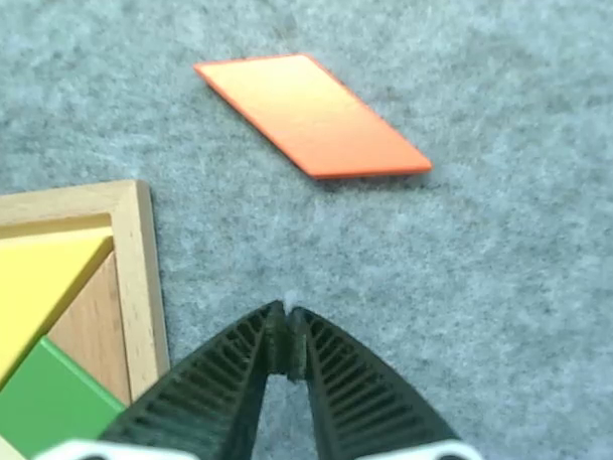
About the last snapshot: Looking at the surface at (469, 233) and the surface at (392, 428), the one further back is the surface at (469, 233).
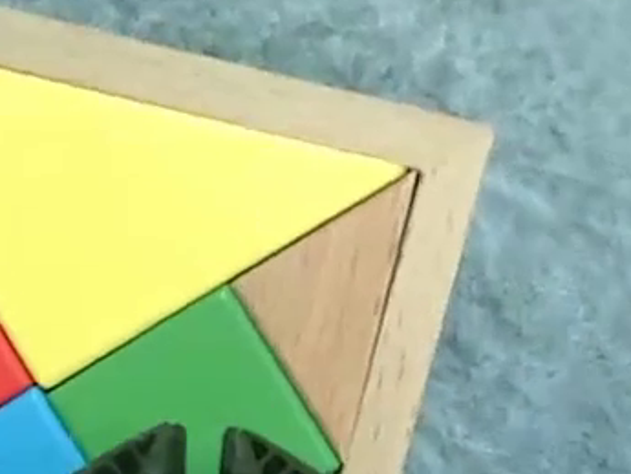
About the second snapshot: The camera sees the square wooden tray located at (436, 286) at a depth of 13.5 centimeters.
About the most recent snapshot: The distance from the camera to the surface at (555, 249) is 14.5 centimeters.
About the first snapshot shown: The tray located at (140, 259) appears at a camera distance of 13.9 centimeters.
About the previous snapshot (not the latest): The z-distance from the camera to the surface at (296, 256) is 14.1 centimeters.
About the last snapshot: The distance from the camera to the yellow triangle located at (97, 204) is 13.1 centimeters.
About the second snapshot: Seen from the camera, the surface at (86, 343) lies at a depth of 13.0 centimeters.
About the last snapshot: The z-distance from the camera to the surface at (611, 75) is 14.6 centimeters.
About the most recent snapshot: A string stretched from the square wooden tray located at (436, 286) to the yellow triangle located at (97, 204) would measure 5.6 centimeters.
